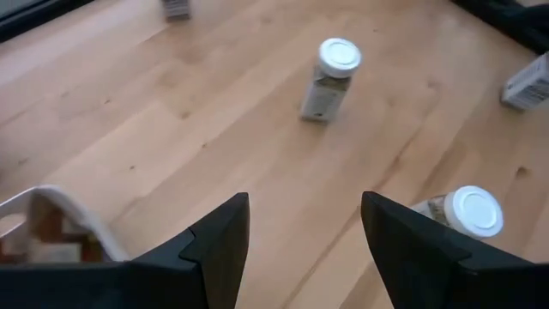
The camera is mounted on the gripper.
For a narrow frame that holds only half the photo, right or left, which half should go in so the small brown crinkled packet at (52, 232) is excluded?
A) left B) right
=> B)
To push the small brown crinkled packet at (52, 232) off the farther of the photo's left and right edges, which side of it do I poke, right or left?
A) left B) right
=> A)
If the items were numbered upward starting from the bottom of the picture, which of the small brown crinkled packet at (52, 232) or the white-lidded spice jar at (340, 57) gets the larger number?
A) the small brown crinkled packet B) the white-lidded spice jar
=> B)
